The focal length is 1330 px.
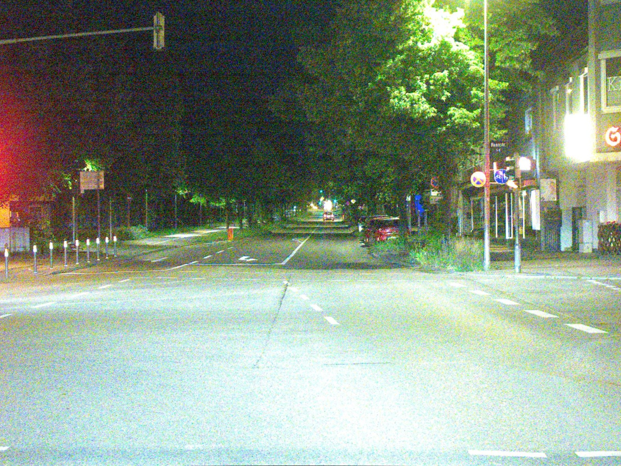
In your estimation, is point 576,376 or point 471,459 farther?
point 576,376

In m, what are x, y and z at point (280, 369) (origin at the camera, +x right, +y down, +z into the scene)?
(-0.30, 1.36, 13.32)

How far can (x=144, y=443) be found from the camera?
8830 mm

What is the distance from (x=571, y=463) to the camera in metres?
8.34

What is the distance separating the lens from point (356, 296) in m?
26.2

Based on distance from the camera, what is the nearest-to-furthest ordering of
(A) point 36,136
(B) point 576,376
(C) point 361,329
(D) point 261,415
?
(D) point 261,415, (B) point 576,376, (C) point 361,329, (A) point 36,136

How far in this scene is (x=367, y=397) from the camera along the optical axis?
1121cm

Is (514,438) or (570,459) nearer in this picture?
(570,459)

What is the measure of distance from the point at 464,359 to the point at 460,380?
186 cm

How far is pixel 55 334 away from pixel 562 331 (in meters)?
6.71

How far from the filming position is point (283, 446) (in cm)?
867

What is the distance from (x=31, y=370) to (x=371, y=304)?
11435 mm

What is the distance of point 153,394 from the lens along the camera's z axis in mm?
11263

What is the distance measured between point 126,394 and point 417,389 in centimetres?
256

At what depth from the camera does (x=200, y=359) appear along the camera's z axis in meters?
14.0

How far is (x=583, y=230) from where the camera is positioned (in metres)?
51.4

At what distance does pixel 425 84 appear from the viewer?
127 ft

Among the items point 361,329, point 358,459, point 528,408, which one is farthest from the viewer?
point 361,329

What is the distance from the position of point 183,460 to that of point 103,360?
572 centimetres

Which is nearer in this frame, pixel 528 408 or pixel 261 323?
pixel 528 408

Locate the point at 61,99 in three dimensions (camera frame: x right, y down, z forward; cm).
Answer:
(-1071, -571, 5706)

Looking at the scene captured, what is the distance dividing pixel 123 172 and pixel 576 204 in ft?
81.9

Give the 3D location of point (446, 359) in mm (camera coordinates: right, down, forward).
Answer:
(1450, 1341, 14244)
